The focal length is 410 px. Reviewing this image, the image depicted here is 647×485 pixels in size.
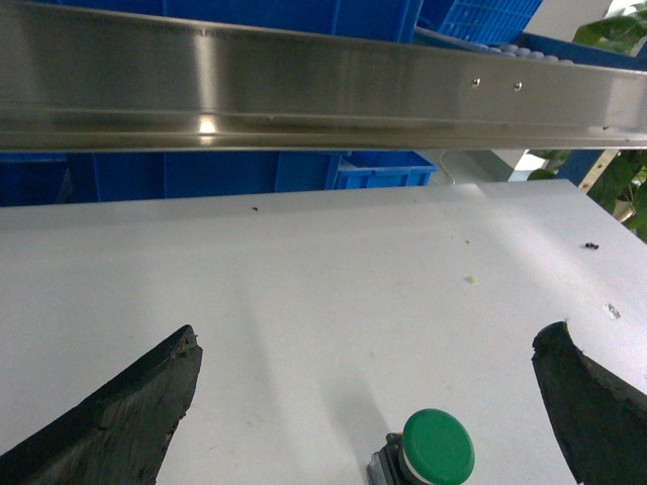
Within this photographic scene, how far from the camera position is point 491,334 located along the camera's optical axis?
0.363 m

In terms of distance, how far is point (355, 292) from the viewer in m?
0.366

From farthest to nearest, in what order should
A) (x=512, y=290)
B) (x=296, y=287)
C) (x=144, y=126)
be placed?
1. (x=512, y=290)
2. (x=296, y=287)
3. (x=144, y=126)

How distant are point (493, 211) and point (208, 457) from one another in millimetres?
430

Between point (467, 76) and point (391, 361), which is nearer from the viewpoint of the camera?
point (391, 361)

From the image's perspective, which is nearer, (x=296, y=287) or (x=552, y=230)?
(x=296, y=287)

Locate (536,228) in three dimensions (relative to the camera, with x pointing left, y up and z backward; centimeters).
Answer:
(-26.0, 2.7, -50.7)

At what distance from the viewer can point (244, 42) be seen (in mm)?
293

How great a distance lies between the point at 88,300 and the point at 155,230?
0.296ft

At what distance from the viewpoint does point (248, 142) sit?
1.140 feet

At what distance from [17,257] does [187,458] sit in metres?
0.216

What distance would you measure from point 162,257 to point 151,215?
57 mm

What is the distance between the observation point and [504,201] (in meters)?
0.542

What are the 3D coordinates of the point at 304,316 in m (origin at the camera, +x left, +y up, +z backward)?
(0.019, -0.055, -0.334)

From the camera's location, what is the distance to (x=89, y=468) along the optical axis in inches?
2.57

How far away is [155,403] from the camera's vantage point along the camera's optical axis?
0.082 m

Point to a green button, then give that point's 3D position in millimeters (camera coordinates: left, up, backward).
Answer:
[438, 447], at (-53, -95, -195)

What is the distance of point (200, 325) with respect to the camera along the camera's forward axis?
1.010 ft
